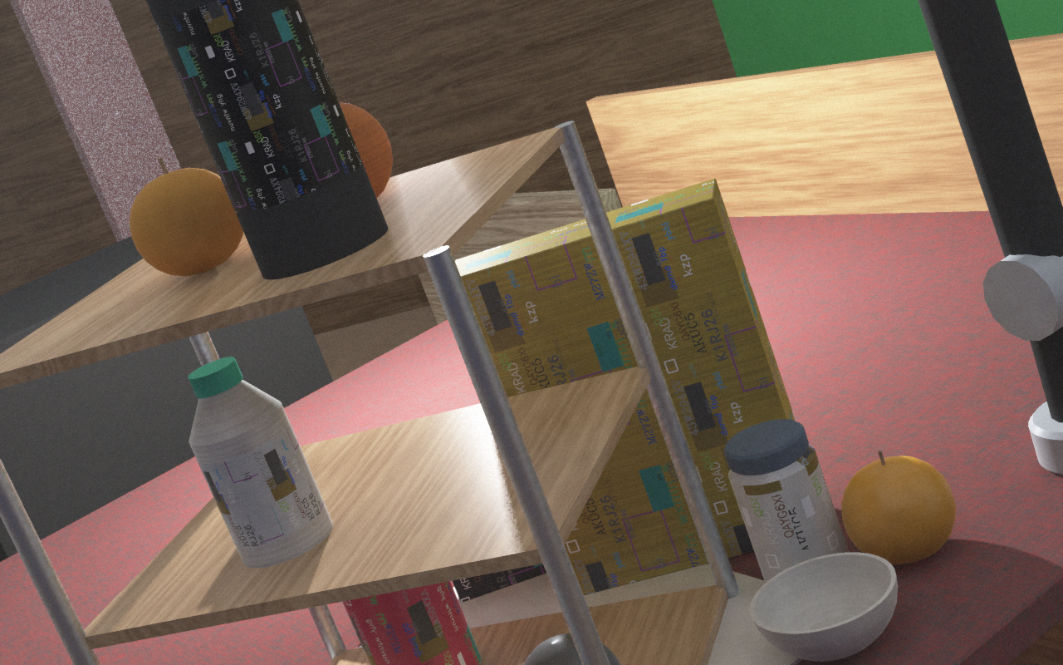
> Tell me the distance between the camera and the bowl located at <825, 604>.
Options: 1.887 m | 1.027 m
1.027 m
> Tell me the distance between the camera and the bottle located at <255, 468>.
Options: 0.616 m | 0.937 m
0.937 m
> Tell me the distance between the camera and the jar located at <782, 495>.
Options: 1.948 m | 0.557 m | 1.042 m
1.042 m
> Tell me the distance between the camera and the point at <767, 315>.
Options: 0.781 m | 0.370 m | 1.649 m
1.649 m
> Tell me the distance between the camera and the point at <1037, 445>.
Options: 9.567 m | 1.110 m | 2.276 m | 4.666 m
1.110 m
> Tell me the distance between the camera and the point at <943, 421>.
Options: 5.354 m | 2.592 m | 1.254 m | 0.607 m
1.254 m
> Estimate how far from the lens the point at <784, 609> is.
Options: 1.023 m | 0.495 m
1.023 m
